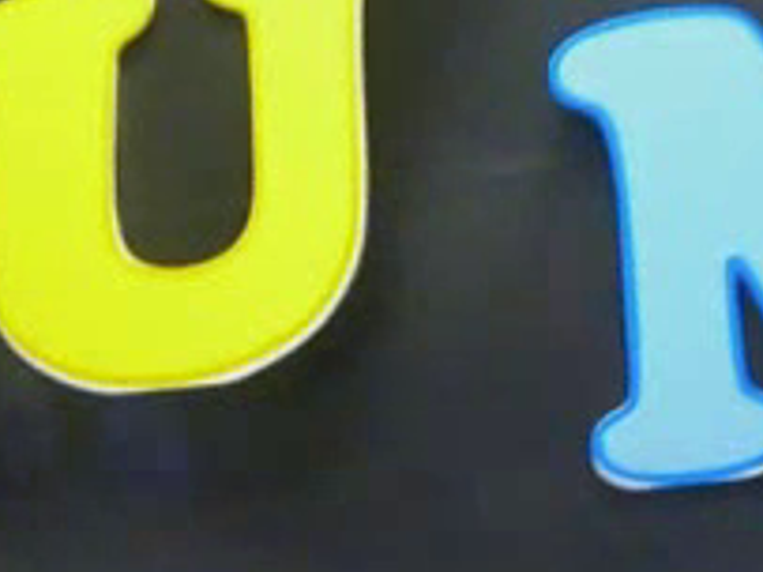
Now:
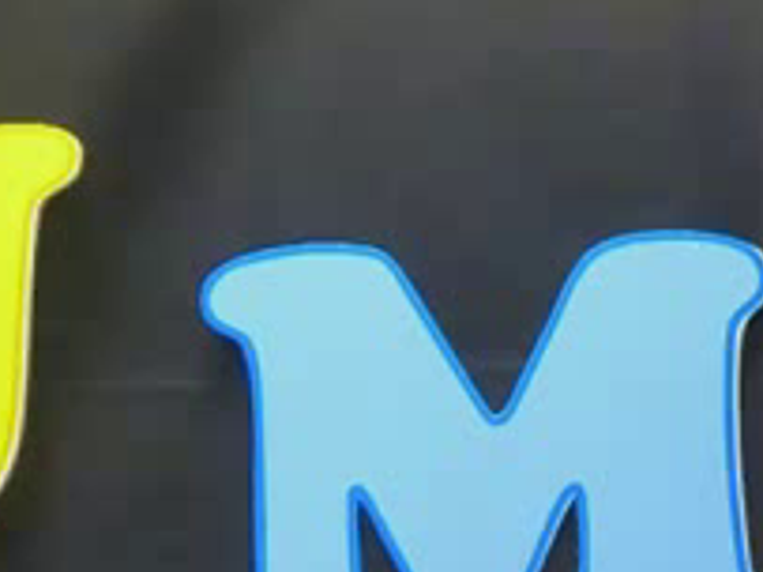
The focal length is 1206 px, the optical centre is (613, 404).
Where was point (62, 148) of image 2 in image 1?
out of view
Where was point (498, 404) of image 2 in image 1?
out of view
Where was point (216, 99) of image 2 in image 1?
out of view
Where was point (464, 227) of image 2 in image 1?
out of view
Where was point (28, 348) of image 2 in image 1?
[364, 140]
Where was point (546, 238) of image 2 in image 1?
out of view
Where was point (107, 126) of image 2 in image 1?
out of view
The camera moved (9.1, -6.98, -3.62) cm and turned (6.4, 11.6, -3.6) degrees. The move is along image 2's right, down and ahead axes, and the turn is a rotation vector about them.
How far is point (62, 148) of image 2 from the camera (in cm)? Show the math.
In image 1: out of view, so can't triangulate
Estimated depth ~ 69.0 cm
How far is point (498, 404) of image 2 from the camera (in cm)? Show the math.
In image 1: out of view, so can't triangulate
Estimated depth ~ 72.8 cm
